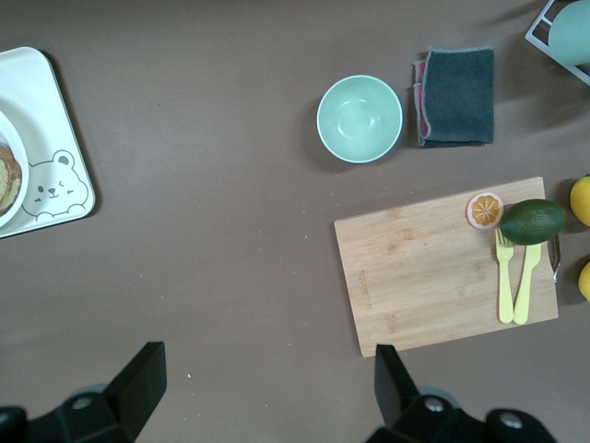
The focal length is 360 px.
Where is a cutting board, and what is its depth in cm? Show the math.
Position in the image: (442, 268)
Edge pixels: (437, 198), (466, 337)
Span in the image = √((466 − 437)² + (337 − 198)²) = 142 px
Physical span ≈ 23.8 cm
Depth = focal length × physical span / span in the image = 360 × 23.8 / 142 = 60.3 cm
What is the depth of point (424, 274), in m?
0.571
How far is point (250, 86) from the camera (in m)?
0.546
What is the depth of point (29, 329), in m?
0.617
